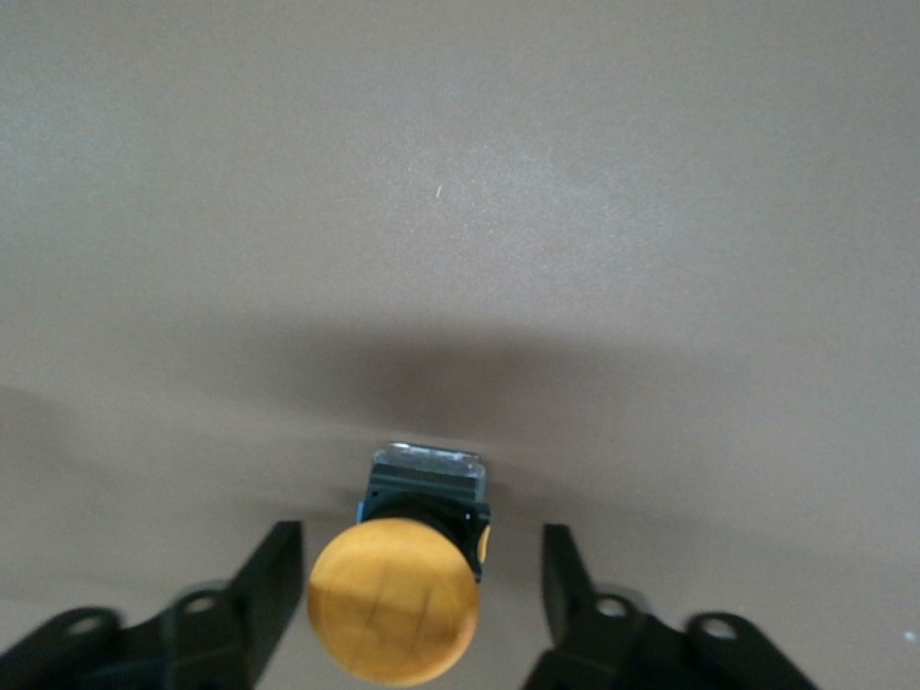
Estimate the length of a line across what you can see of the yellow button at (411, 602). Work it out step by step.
Actual size ≈ 3.9 cm
Edge pixels: (308, 602), (477, 602)
Size in the image = 477 - 308 = 169 px
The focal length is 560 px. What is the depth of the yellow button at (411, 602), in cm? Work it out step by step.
Distance from the camera = focal length * actual size / size in the image = 560 * 3.9 / 169 = 12.9 cm
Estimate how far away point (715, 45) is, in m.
0.179
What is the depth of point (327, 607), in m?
0.125
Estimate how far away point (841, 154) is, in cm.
18.1
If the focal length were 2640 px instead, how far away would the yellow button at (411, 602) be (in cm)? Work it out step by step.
Distance from the camera = focal length * actual size / size in the image = 2640 * 3.9 / 169 = 60.9 cm
